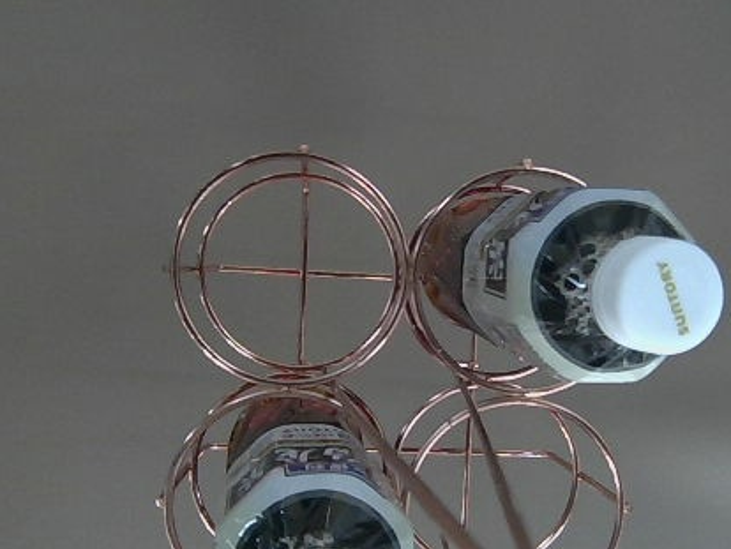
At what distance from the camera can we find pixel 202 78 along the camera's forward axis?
1.674 feet

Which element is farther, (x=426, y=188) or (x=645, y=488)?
(x=645, y=488)

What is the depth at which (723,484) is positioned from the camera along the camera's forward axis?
561 millimetres

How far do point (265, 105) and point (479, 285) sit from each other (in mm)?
274

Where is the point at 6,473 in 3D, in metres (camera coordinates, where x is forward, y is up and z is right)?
(0.530, -0.127, -0.227)

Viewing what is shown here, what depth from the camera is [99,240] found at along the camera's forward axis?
0.516m

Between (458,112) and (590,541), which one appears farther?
(590,541)

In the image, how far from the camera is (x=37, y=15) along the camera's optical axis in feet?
1.654

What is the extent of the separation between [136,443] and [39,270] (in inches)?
4.82

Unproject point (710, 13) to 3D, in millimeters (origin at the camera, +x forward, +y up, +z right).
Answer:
(520, 166, 219)

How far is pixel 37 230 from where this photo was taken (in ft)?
1.687

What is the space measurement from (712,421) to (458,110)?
0.913 feet

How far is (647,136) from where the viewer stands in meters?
0.525

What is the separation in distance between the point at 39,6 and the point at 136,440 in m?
0.266

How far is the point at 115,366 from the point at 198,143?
0.485 ft

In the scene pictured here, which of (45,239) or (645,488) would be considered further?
(645,488)

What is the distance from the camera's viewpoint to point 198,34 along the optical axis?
1.669ft

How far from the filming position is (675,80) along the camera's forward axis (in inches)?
20.56

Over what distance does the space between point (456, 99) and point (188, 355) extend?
0.764 ft

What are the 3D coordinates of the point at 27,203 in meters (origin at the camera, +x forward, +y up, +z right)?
(0.513, 0.042, -0.202)

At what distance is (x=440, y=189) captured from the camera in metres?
0.521
